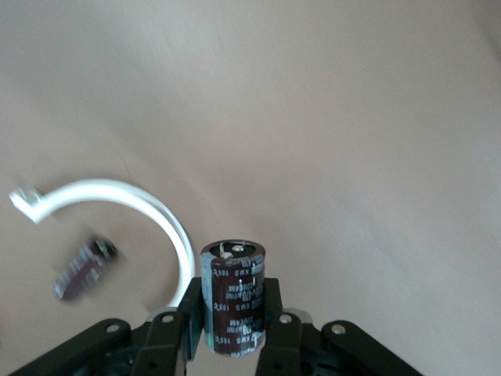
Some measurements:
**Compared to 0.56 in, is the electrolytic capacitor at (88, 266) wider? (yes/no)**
Yes.

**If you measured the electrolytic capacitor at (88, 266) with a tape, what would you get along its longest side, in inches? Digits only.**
2.7

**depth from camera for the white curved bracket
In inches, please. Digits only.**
10.5

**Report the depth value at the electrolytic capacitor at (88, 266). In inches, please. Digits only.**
11.0

